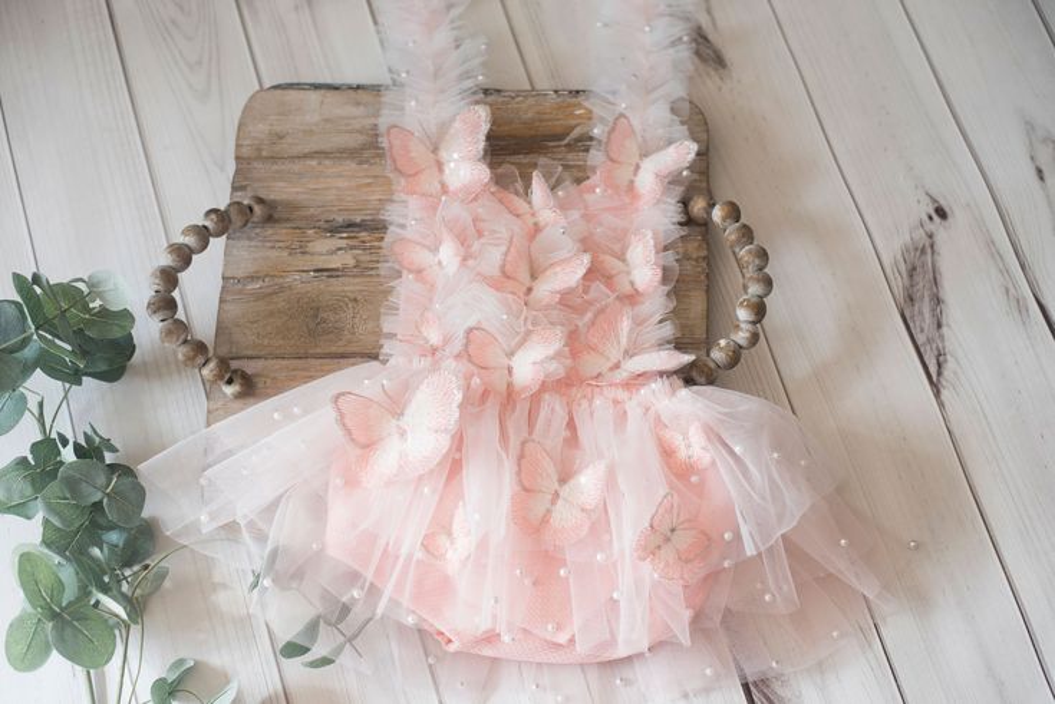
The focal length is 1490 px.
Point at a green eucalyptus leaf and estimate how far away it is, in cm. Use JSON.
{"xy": [83, 637], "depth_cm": 93.3}
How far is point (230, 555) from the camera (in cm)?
97.6
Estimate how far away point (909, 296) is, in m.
1.07
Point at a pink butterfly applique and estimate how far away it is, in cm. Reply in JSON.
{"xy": [402, 427], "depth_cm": 93.9}
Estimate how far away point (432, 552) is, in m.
0.94
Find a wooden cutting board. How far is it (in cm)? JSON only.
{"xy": [342, 227], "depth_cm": 104.2}
